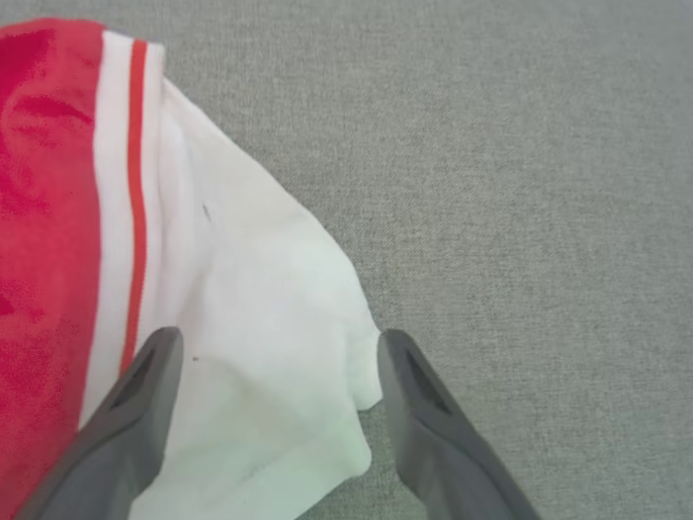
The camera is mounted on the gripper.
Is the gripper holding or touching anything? The gripper's fingers are open around part of the white cloth, and it doesn't appear to be gripping it.
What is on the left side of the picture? It is a piece of red and white fabric, possibly a garment.
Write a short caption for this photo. Open gripper over cloth on a grey surface
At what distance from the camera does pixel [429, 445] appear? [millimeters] 82 mm
